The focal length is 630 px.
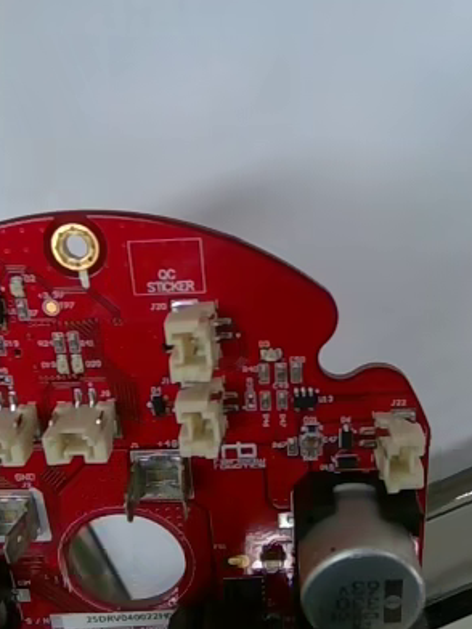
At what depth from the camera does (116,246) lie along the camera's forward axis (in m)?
0.09

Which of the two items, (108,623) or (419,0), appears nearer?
(108,623)

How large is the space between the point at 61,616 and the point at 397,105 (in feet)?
0.43

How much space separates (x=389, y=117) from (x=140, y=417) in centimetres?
9.9

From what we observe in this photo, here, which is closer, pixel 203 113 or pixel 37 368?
pixel 37 368

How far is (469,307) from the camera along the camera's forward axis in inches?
6.67

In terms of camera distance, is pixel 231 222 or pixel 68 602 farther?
pixel 231 222

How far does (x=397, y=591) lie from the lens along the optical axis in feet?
0.27

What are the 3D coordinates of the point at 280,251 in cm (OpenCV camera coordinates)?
(1.1, -1.6, 15.9)

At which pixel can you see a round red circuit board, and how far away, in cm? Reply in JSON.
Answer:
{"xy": [145, 358], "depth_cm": 9.2}

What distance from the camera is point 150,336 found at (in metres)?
0.09

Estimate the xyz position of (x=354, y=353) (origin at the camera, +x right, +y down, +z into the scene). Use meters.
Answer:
(0.032, 0.011, 0.171)

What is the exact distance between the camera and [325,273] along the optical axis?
162 mm

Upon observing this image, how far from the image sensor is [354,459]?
0.10 m

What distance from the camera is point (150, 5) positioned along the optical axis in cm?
13.9

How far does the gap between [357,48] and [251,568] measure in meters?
0.12

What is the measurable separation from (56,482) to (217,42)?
10.0cm

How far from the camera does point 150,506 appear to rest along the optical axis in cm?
10.0
